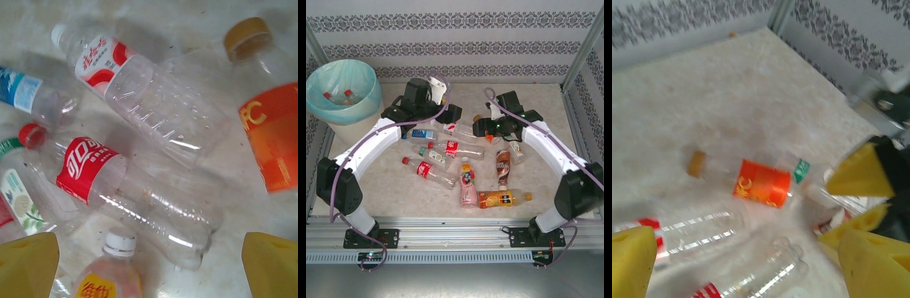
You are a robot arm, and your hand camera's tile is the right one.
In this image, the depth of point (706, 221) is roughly 34.9 cm.
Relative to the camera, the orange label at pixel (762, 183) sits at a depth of 34.8 cm.
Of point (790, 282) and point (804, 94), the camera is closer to point (790, 282).
